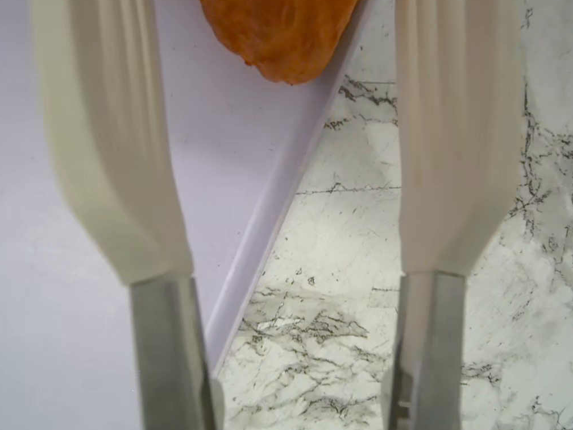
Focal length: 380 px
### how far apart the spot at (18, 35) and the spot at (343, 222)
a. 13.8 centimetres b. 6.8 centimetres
a

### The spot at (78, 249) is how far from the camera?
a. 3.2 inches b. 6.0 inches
b

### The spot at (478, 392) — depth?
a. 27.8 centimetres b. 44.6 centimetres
a

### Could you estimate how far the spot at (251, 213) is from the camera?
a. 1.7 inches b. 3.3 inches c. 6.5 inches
c

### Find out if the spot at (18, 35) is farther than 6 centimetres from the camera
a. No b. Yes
b

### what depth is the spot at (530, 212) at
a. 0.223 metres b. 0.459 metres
a

